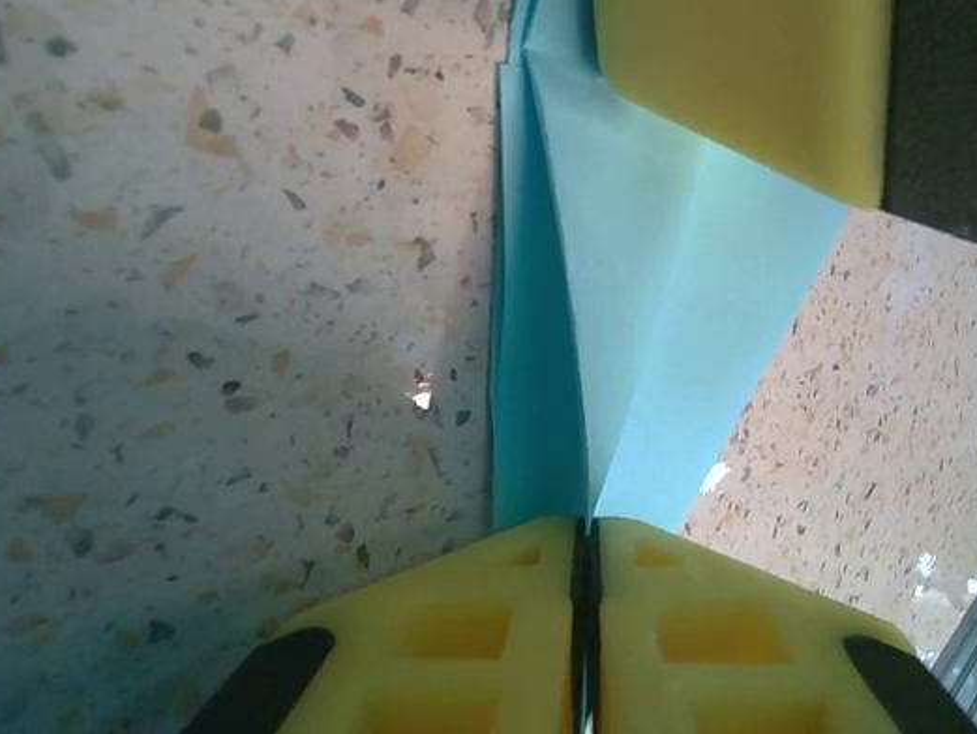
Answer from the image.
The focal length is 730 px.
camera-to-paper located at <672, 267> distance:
112 mm
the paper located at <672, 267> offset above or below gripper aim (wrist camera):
up: 24 mm
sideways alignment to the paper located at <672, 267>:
right: 13 mm
